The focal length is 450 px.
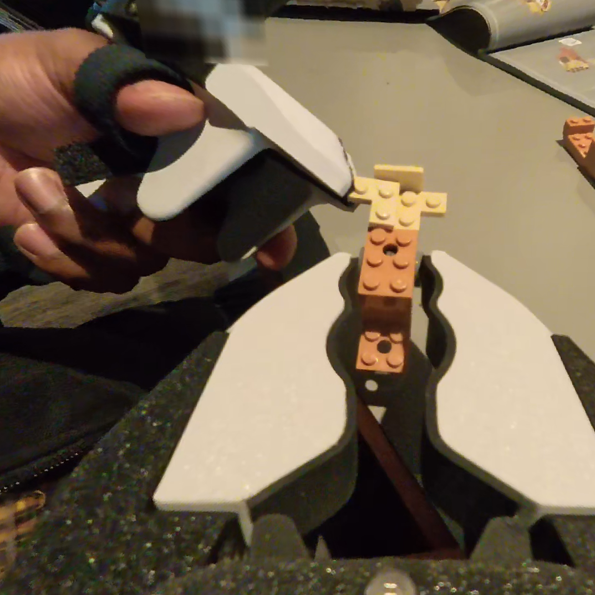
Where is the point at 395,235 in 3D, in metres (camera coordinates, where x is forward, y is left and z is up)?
(0.133, -0.031, 0.019)

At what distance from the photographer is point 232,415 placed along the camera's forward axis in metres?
0.080

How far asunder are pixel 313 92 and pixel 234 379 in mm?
303

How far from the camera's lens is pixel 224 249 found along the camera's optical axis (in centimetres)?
18.7

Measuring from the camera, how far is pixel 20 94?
0.618ft

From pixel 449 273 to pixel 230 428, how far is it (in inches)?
2.52

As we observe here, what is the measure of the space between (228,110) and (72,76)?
0.213 ft

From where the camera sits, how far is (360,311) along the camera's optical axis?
13.1 cm

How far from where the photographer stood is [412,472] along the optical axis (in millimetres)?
136

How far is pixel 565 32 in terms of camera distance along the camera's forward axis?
0.359 metres

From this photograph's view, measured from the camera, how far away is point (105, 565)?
62 millimetres

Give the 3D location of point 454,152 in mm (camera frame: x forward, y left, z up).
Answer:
(258, -98, 89)

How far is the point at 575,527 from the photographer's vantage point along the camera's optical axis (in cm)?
5.4

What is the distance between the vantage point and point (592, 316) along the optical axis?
16.1 centimetres

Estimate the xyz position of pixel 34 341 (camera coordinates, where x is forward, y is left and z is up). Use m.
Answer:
(0.300, 0.146, -0.026)
